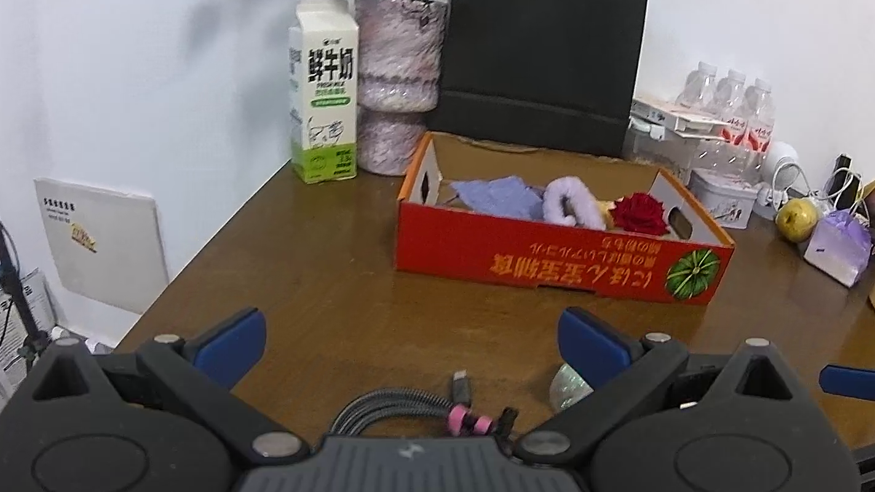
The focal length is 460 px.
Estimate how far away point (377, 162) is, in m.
0.62
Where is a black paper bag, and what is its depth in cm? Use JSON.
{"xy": [545, 59], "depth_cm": 54.5}
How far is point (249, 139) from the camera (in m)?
0.75
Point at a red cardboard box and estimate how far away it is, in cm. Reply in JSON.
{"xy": [563, 262], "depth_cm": 38.6}
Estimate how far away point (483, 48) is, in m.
0.55
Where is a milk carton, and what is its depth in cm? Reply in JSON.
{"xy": [323, 102], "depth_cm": 54.6}
